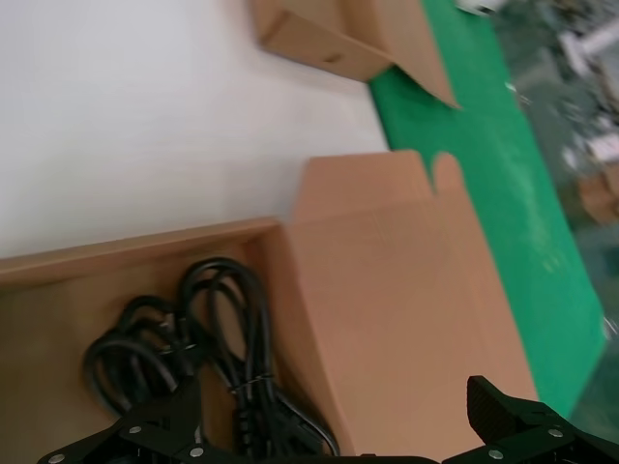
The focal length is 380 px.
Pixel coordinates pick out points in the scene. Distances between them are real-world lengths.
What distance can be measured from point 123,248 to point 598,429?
3147 mm

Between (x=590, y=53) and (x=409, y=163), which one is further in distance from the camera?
(x=590, y=53)

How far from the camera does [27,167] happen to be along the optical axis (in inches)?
8.87

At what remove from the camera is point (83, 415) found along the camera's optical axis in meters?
0.207

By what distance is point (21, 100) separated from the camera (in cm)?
23.3

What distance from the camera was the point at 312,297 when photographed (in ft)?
0.878

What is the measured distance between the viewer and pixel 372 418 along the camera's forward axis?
10.47 inches

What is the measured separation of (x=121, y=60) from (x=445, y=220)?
31.0cm

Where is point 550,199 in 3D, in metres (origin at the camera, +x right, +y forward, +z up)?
(0.515, 0.807, 0.074)

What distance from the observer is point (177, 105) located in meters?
0.307

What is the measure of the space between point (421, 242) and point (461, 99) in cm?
44.3

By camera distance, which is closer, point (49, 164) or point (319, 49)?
point (49, 164)

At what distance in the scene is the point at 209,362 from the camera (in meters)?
0.247

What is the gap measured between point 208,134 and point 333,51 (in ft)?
0.634

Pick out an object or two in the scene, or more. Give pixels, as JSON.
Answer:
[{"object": "cable bundles", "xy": [193, 358]}]

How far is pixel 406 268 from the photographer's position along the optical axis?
12.74 inches

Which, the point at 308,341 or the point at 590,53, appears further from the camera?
the point at 590,53

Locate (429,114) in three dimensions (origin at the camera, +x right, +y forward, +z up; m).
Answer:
(0.180, 0.572, 0.181)
